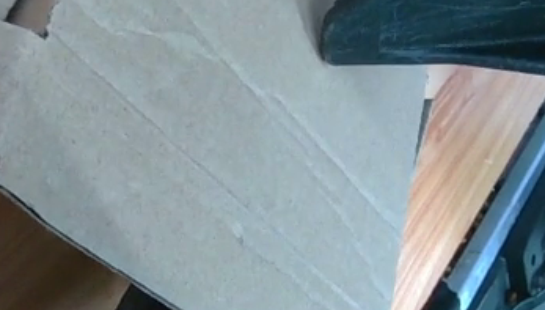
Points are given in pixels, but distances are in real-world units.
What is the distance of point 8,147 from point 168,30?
0.039m

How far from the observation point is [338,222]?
6.19 inches

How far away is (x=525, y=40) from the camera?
157 millimetres

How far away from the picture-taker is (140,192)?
101 millimetres

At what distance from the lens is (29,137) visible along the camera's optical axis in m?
0.084

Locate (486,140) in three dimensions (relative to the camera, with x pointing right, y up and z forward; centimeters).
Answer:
(9.3, 0.6, 32.0)

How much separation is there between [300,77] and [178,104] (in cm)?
4.2

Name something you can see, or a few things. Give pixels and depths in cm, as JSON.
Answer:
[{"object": "paper box", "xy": [214, 125], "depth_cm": 12.0}]

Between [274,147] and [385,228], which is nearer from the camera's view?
[274,147]

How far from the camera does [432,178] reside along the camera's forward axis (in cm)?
27.9

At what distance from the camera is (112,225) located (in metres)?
0.095

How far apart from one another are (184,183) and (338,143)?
0.188 ft

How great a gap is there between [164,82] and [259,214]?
3.4 centimetres

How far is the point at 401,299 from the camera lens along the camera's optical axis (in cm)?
26.3

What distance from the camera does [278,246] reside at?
0.134 metres

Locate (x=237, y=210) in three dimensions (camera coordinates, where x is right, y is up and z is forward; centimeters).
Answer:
(-0.7, -1.0, 12.3)

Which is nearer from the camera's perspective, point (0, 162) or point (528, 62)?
point (0, 162)

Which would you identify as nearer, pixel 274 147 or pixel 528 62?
pixel 274 147
